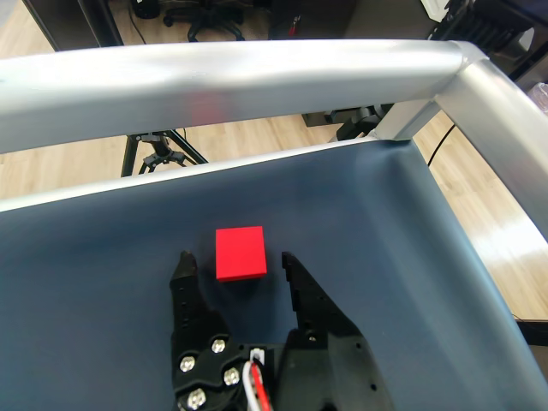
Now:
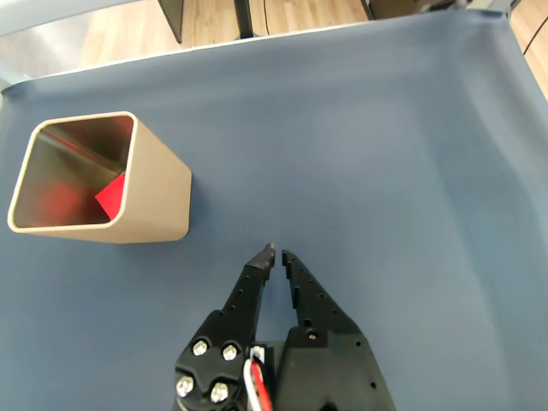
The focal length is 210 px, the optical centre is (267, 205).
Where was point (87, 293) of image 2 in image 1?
out of view
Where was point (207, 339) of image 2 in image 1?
on the gripper
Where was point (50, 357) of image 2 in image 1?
out of view
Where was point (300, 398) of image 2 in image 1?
on the gripper
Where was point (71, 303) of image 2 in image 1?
out of view
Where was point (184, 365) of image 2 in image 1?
on the gripper
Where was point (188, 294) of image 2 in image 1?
out of view
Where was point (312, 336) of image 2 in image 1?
on the gripper
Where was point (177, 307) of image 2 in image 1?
out of view
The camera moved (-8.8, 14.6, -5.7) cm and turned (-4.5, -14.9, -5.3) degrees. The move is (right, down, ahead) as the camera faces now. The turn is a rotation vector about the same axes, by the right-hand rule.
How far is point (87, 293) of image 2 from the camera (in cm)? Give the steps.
Same point in image 1: out of view, so can't triangulate
Estimated depth ≈ 18.9 cm
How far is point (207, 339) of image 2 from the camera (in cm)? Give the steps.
Same point in image 1: it moves with the camera, so can't triangulate
Estimated depth ≈ 8.0 cm
